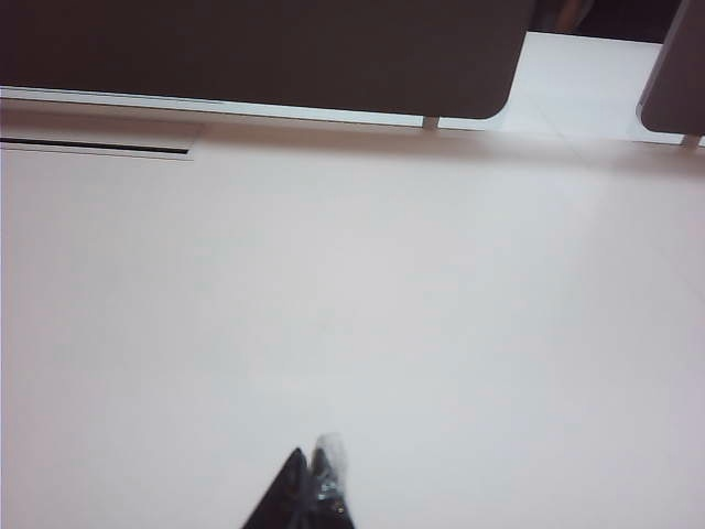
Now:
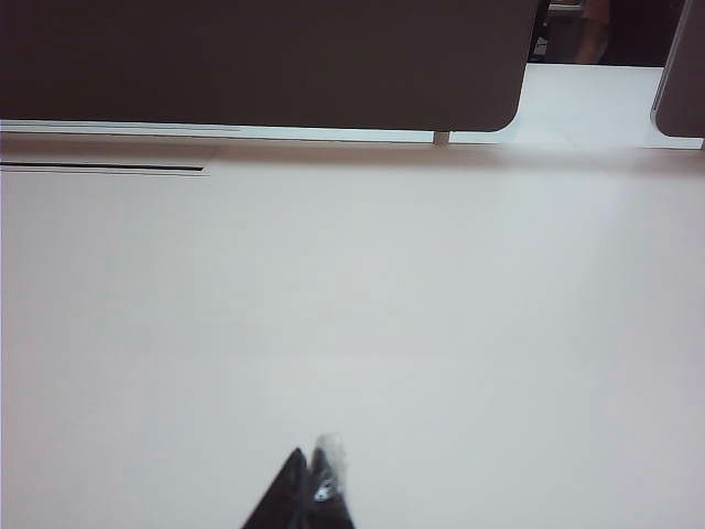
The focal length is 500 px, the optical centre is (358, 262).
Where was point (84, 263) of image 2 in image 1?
[76, 263]
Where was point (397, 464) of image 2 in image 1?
[397, 489]
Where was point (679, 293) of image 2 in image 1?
[654, 308]
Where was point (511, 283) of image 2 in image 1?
[500, 294]
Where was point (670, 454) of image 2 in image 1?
[641, 477]
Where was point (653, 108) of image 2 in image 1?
[640, 102]
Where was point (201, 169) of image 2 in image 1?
[186, 151]
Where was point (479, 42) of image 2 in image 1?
[476, 30]
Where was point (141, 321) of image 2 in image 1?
[141, 332]
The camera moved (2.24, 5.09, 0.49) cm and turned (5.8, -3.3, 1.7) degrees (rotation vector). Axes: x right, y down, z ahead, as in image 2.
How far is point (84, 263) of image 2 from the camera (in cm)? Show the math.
In image 1: (76, 263)
Lens distortion: small
With the camera's turn undone = (76, 263) rotated by (-5.8, 3.3, -1.7) degrees = (112, 321)
Shift in y = 321 - 263 = 58 px
Pixels from centre = 321 - 262 = 59 px
Depth = (focal length * move down - pixels from centre * move ahead) / shift = (500 * 5.09 - 59 * 0.49) / 58 = (2545 - 28.91) / 58 = 2516.09 / 58 = 43.4 cm
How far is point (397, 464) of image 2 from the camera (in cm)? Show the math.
In image 1: (397, 489)
Lens distortion: small
With the camera's turn undone = (397, 489) rotated by (-5.8, 3.3, -1.7) degrees = (437, 553)
Shift in y = 553 - 464 = 89 px
Pixels from centre = 553 - 262 = 291 px
Depth = (focal length * move down - pixels from centre * move ahead) / shift = (500 * 5.09 - 291 * 0.49) / 89 = (2545 - 142.59) / 89 = 2402.41 / 89 = 27.0 cm
